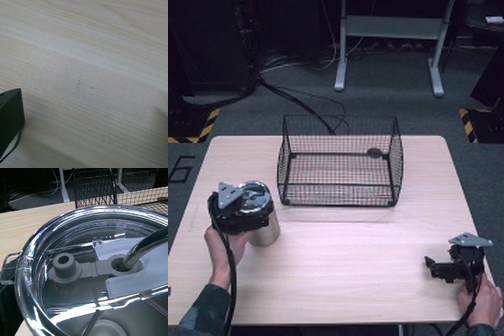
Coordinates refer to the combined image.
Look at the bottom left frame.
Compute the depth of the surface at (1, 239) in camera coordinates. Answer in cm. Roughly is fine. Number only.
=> 34
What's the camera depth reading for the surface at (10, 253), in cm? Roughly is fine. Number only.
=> 31
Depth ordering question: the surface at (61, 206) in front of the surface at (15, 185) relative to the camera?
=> Yep.
